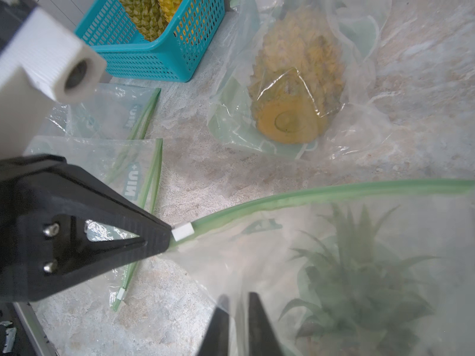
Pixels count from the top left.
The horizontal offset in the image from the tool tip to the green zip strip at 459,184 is 0.228 metres to the right.
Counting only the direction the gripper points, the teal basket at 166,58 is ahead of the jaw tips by 0.359 metres.
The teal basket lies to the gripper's left.
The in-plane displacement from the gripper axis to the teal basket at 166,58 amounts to 0.133 metres to the left and 0.124 metres up.
